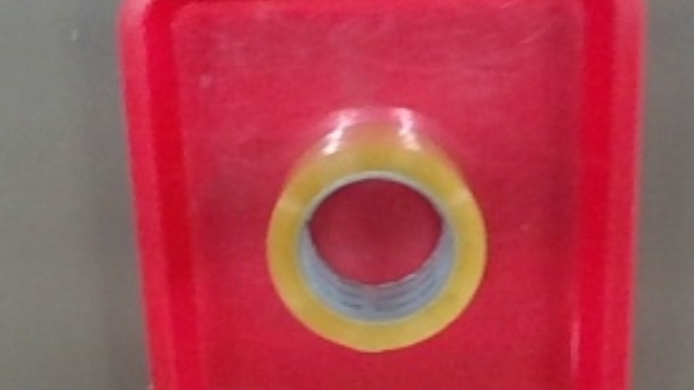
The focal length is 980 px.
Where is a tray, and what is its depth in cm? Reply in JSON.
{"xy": [209, 66], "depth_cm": 52.7}
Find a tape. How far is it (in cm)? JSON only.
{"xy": [378, 230], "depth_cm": 54.8}
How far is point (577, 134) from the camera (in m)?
0.528
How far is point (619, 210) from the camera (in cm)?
51.6
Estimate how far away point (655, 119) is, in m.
0.525
